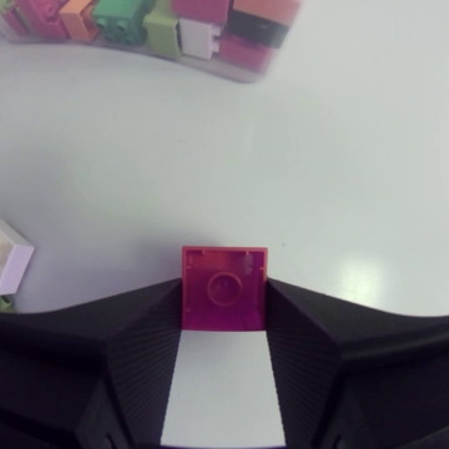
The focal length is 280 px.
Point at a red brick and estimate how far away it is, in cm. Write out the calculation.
Pixel: (223, 277)
Edge pixels: (224, 247), (224, 331)
Apparent size = 331 - 247 = 84 px
True size: about 3.1 cm
Depth = focal length * true size / apparent size = 280 * 3.1 / 84 = 10.3 cm
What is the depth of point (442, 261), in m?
0.15
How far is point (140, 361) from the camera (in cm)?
5.5
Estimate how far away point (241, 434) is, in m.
0.12
